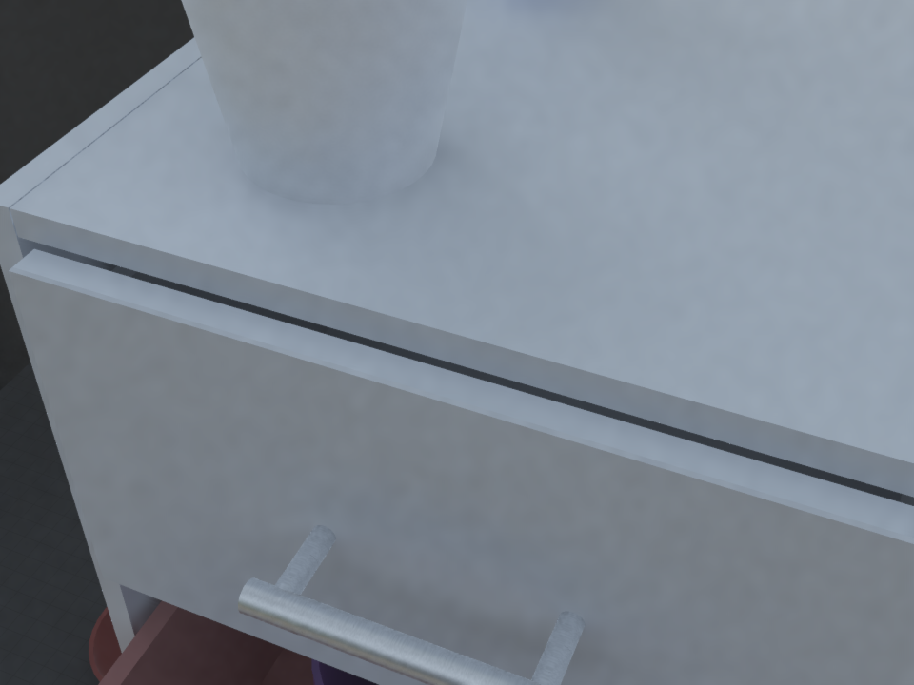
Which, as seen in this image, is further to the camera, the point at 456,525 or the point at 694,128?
the point at 694,128

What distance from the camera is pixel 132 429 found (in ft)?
1.23

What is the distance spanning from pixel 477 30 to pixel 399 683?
9.44 inches

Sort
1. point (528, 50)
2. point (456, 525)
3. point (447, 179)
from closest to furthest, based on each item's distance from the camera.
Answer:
1. point (456, 525)
2. point (447, 179)
3. point (528, 50)

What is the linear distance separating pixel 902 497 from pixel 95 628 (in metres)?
0.54

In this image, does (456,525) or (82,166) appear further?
(82,166)

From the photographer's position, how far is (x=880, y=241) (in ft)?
1.11

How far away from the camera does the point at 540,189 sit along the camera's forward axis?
359 mm

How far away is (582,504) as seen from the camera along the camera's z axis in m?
0.31

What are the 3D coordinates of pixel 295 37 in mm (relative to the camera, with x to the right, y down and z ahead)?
(-42, -80, 306)

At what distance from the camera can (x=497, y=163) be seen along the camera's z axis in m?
0.37

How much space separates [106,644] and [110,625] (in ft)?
0.04

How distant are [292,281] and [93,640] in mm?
532

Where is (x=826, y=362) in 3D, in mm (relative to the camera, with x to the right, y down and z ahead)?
(95, 5, 299)

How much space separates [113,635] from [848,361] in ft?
2.06

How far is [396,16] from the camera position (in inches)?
12.11

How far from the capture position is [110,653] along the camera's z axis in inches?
31.03

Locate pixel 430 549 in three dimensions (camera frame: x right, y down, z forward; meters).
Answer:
(-0.008, 0.062, 0.349)

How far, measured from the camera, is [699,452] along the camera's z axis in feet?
0.96

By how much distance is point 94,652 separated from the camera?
30.21 inches

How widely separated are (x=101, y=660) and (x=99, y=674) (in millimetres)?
23

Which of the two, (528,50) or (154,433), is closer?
(154,433)

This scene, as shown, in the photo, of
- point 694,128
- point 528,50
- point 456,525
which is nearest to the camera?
point 456,525
